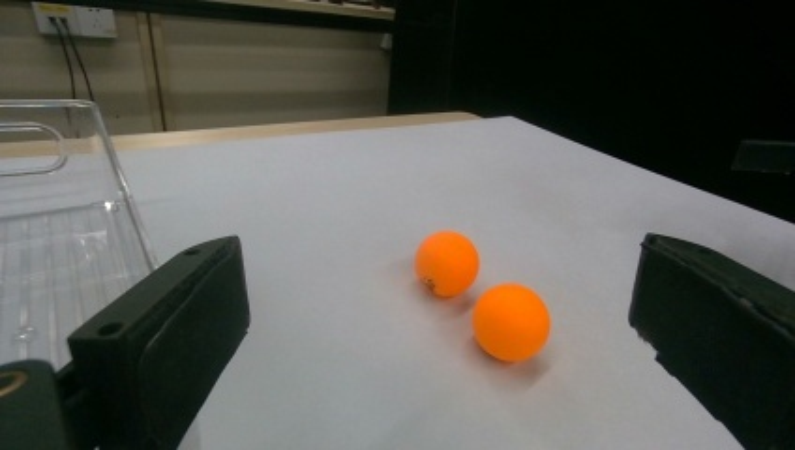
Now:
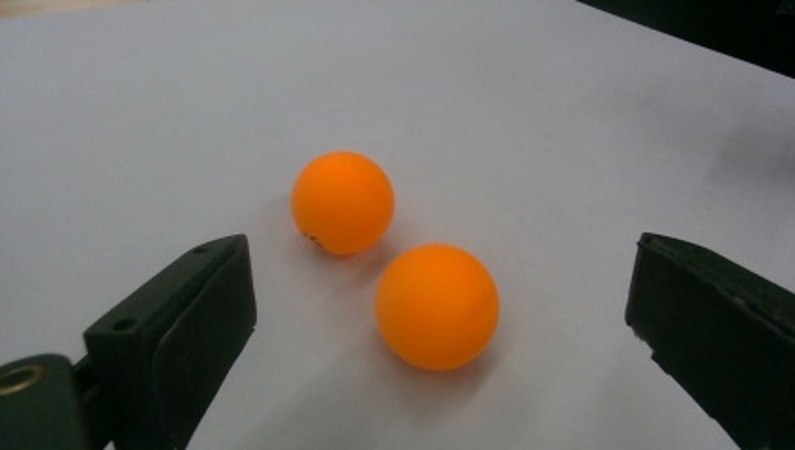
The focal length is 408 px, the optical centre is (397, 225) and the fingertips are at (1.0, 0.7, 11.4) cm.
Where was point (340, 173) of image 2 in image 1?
[448, 241]
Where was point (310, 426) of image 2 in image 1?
[430, 388]
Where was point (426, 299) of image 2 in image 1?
[508, 309]
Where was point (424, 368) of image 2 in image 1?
[502, 359]
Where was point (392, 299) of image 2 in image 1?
[483, 314]
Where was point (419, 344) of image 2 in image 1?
[502, 337]
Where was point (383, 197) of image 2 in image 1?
[474, 259]
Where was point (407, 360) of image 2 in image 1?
[491, 353]
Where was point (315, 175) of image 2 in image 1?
[432, 241]
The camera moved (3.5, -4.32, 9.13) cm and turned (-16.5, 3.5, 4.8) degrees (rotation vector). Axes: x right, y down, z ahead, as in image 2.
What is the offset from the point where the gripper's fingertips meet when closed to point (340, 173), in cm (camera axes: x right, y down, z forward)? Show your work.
Match in image 1: (448, 241)
Lens distortion: small
Without the rotation = (448, 241) rotated by (16.5, -3.5, -4.8) degrees = (420, 118)
Disparity in x = 420 - 340 = 80 px
Pixels from centre = 420 - 397 = 23 px
Depth = (focal length * move right - pixels from centre * move ahead) / disparity = (408 * 3.5 - 23 * 9.13) / 80 = (1428 - 209.99) / 80 = 1218.01 / 80 = 15.2 cm
Right of the camera = (x - centre x) * depth / focal length = (340 - 397) * 15.2 / 408 = -2.1 cm
Down from the camera = (y - centre y) * depth / focal length = (173 - 225) * 15.2 / 408 = -1.9 cm
From the fingertips = (right, down, depth) - fingertips = (-2.1, -1.9, 15.2) - (1.0, 0.7, 11.4) = (-3.1, -2.6, 3.8) cm
If I closed now, would that point be between the fingertips? no
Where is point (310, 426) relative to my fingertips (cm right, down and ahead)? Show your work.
Match in image 1: (430, 388)
Lens distortion: small
Without the rotation = (430, 388) rotated by (16.5, -3.5, -4.8) degrees = (411, 260)
Disparity in y = 260 - 426 = -166 px
Pixels from centre = 260 - 225 = 35 px
Depth = (focal length * move down - pixels from centre * move ahead) / disparity = (408 * (-4.32) - 35 * 9.13) / (-166) = (-1762.56 - 319.55) / (-166) = -2082.11 / (-166) = 12.5 cm
Right of the camera = (x - centre x) * depth / focal length = (310 - 397) * 12.5 / 408 = -2.7 cm
Down from the camera = (y - centre y) * depth / focal length = (426 - 225) * 12.5 / 408 = 6.2 cm
From the fingertips = (right, down, depth) - fingertips = (-2.7, 6.2, 12.5) - (1.0, 0.7, 11.4) = (-3.7, 5.5, 1.1) cm
If I closed now, would that point be between the fingertips? no
